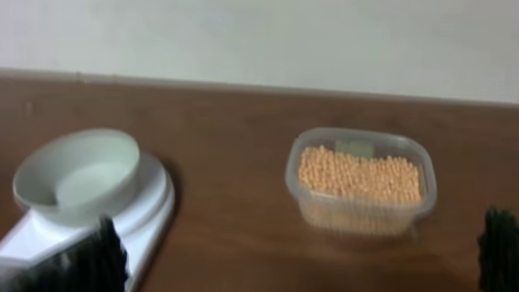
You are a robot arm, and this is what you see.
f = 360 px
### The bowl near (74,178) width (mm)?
124 mm or so.

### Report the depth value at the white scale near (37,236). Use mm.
Roughly 379 mm from the viewpoint.

